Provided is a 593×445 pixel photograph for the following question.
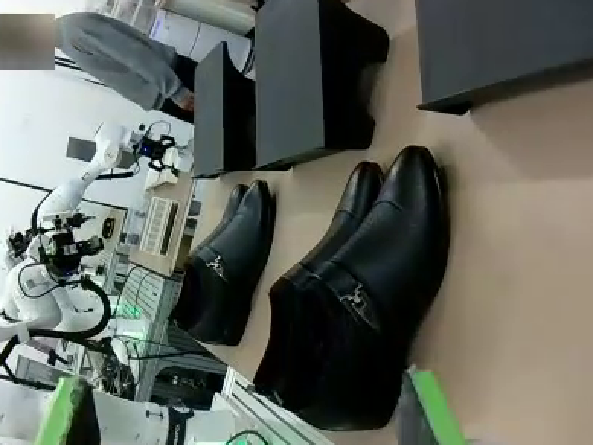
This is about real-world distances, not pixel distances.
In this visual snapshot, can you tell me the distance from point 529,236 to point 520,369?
100 mm

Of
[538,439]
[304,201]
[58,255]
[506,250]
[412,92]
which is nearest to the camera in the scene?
[538,439]

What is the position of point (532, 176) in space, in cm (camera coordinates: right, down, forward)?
(19.0, -3.7, 41.5)

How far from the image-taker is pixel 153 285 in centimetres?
223.4

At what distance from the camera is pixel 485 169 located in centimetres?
46.8

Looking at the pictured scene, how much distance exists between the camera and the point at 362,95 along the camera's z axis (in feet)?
2.289

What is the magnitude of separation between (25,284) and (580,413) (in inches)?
47.99

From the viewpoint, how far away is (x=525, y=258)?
40.2cm

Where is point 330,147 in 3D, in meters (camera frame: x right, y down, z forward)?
(0.040, -0.088, 0.646)

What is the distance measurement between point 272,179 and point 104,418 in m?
0.540

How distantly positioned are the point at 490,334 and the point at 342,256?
0.498 ft

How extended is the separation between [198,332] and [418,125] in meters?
0.470

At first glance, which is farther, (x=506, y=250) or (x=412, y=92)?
(x=412, y=92)

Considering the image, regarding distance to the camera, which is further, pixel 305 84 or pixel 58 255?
pixel 58 255

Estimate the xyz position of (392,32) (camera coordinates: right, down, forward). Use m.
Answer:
(0.127, -0.242, 0.676)

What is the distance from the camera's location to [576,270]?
0.354 metres

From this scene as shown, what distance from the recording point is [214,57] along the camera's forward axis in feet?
3.500

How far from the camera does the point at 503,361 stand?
390 millimetres

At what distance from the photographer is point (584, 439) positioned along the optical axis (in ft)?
0.999

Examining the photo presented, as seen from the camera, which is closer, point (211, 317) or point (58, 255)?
point (211, 317)

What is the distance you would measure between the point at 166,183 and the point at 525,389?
228.8 cm

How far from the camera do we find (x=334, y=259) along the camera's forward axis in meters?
0.501

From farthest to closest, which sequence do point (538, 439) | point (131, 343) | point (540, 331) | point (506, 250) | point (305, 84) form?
point (131, 343), point (305, 84), point (506, 250), point (540, 331), point (538, 439)
